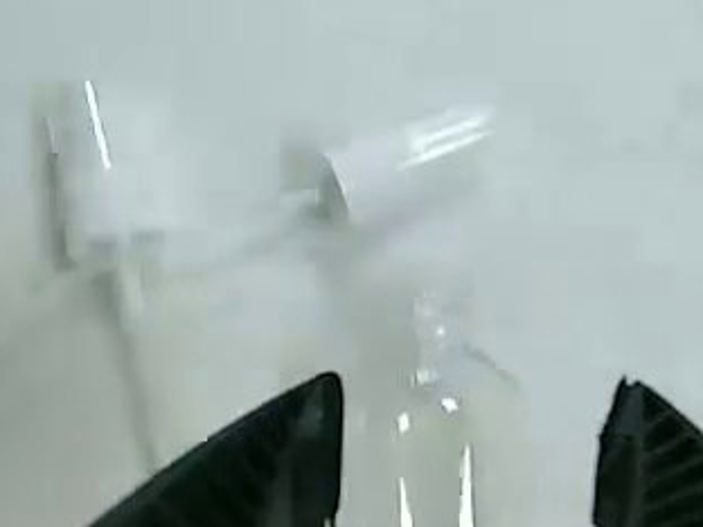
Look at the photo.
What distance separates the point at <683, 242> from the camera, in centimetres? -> 26.6cm
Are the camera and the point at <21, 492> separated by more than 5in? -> yep
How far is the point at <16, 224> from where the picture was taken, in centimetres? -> 25.7cm
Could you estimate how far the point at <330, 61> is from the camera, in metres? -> 0.273m
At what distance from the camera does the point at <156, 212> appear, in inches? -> 10.2in
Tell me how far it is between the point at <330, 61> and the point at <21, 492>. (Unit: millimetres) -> 133mm
